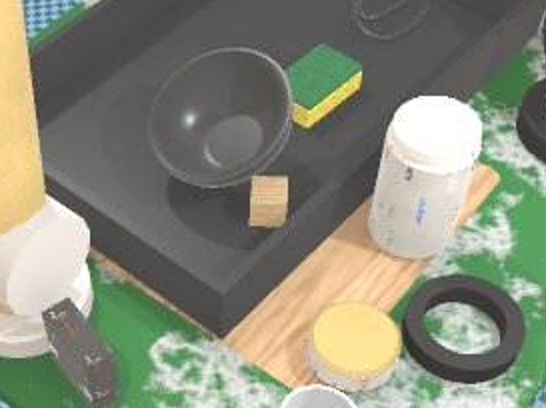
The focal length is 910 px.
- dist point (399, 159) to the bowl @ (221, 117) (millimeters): 246
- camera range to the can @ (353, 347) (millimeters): 855
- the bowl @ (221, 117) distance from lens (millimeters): 1045
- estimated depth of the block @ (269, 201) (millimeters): 962
